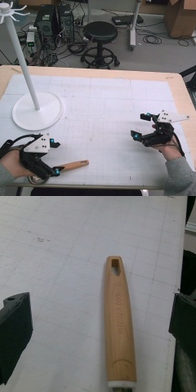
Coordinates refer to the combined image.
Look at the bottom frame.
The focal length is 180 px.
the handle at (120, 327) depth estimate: 143 mm
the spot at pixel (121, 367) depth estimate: 129 mm
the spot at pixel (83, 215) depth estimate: 234 mm
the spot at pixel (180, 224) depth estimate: 238 mm
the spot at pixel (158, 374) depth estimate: 147 mm
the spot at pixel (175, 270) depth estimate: 200 mm
